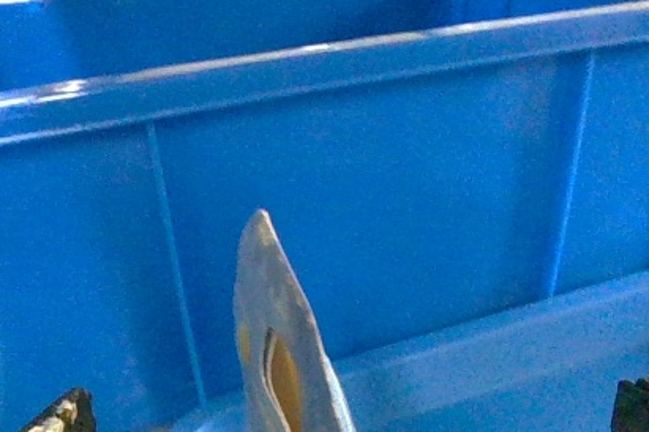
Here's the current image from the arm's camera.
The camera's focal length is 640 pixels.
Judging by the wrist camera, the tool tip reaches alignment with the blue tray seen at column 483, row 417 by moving down.
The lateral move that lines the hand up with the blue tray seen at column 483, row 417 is 8.0 centimeters to the right.
